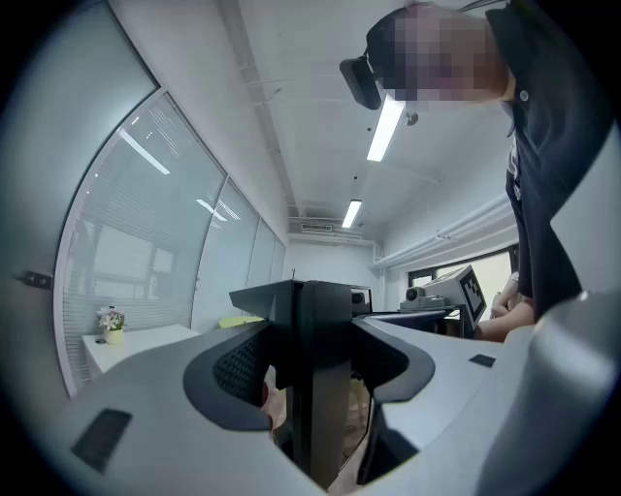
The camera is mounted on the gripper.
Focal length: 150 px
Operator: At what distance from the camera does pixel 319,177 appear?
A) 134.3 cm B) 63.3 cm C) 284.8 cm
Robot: C
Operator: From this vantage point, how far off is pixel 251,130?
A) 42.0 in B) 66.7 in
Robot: B
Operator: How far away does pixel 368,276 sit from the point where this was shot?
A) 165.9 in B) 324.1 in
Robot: A
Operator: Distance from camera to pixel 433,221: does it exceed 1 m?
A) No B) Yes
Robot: B
